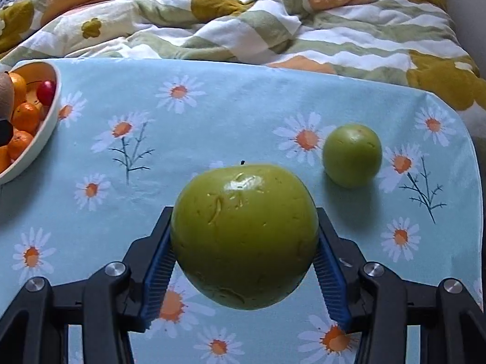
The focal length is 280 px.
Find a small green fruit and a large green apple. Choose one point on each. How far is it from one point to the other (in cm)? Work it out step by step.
Small green fruit: at (352, 149), depth ≈ 21.0 cm
Large green apple: at (245, 224), depth ≈ 8.0 cm
Offset across the image ≈ 8.7 cm
Depth offset = 21.0 - 8.0 = 13.0 cm
Distance = √(offset across the image² + depth offset²) = √(8.7² + 13.0²) = 15.6 cm
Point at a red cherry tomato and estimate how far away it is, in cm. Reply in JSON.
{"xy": [45, 91], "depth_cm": 28.9}
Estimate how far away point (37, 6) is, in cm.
67.3
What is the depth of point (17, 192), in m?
0.249
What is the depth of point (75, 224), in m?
0.229
